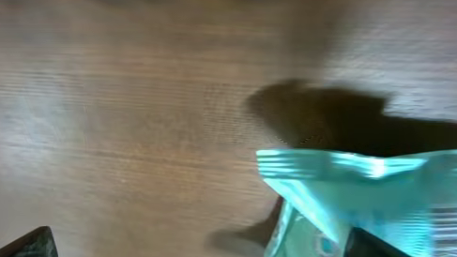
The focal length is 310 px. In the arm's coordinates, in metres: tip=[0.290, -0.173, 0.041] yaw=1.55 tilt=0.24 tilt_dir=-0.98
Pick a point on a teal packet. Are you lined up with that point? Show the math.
Teal packet: at (415, 197)
Where the gripper would land: (223, 148)
Offset right in the image ≈ 0.070 m
Offset up in the image ≈ 0.005 m (measured in the arm's xy plane; from this camera angle, the point appears below the landing spot)
Image right, in the arm's axes = (cos(yaw), sin(yaw)) = (cos(1.55), sin(1.55)) = (0.021, 1.000)
Image up, in the arm's axes = (-sin(yaw), cos(yaw)) = (-1.000, 0.021)
Move = offset right * image right + offset up * image up = 0.070 * (0.021, 1.000) + 0.005 * (-1.000, 0.021) = (-0.004, 0.070) m
Goal = tip + move = (0.290, -0.173) + (-0.004, 0.070) = (0.286, -0.103) m
Distance to move = sqrt((-0.004)^2 + 0.070^2) = 0.070 m
Lined up (within 0.02 m)? 0.070 >= 0.02, so no
